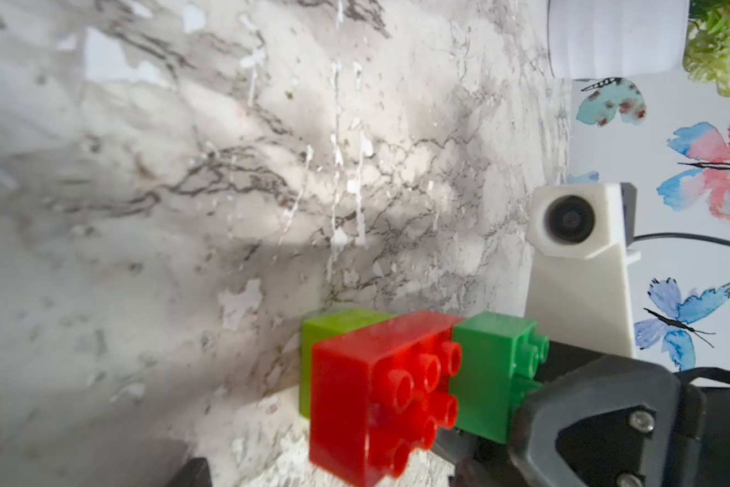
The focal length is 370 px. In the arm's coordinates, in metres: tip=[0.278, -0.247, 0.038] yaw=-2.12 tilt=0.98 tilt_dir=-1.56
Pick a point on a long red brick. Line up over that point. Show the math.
Long red brick: at (371, 401)
Where the gripper would land: (260, 443)
Offset right in the picture ≈ 0.001 m
Offset up in the picture ≈ 0.019 m
Picture right, in the arm's axes = (cos(yaw), sin(yaw)) = (cos(-2.12), sin(-2.12)) = (-0.522, -0.853)
Picture up, in the arm's axes = (-sin(yaw), cos(yaw)) = (0.853, -0.522)
Move = offset right · picture right + offset up · picture up = 0.001 · (-0.522, -0.853) + 0.019 · (0.853, -0.522) = (0.016, -0.011) m
New position = tip + move = (0.278, -0.247) + (0.016, -0.011) = (0.294, -0.258) m
Distance to move = √(0.016² + (-0.011)²) = 0.019 m
Lined up already (within 0.02 m)? 0.019 < 0.02, so yes
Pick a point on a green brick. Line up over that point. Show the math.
Green brick: at (493, 374)
Where the gripper would land: (260, 443)
Offset right in the picture ≈ 0.046 m
Offset up in the picture ≈ 0.018 m
Picture right, in the arm's axes = (cos(yaw), sin(yaw)) = (cos(-2.12), sin(-2.12)) = (-0.522, -0.853)
Picture up, in the arm's axes = (-sin(yaw), cos(yaw)) = (0.853, -0.522)
Move = offset right · picture right + offset up · picture up = 0.046 · (-0.522, -0.853) + 0.018 · (0.853, -0.522) = (-0.009, -0.049) m
New position = tip + move = (0.278, -0.247) + (-0.009, -0.049) = (0.269, -0.296) m
Distance to move = √((-0.009)² + (-0.049)²) = 0.050 m
Lined up already (within 0.02 m)? 0.050 ≥ 0.02, so no
